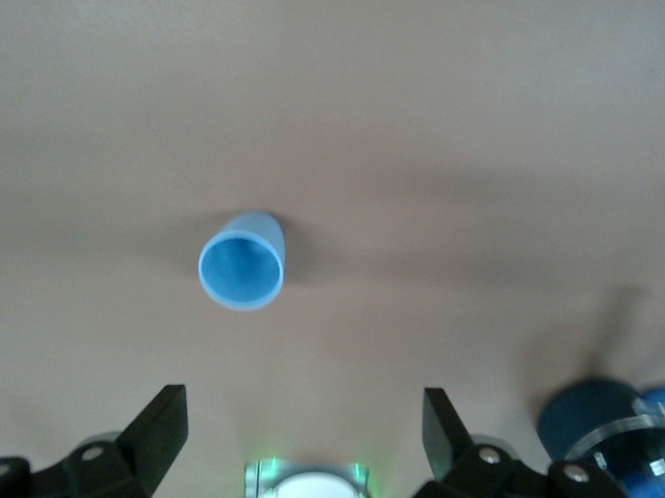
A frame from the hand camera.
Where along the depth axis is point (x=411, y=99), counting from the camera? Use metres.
0.413m
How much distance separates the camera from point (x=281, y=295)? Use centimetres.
50.4cm
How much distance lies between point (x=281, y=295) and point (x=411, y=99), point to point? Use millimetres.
273mm
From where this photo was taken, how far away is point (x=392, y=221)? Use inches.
18.4in
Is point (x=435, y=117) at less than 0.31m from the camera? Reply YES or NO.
NO
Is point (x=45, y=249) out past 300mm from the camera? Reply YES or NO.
YES
